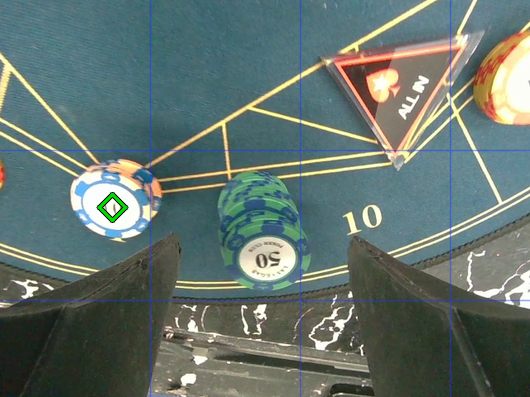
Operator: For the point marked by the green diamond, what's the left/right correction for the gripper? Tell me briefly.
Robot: Roughly 7.8 cm left.
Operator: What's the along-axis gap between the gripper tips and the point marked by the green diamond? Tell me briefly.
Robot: Around 2.4 cm forward.
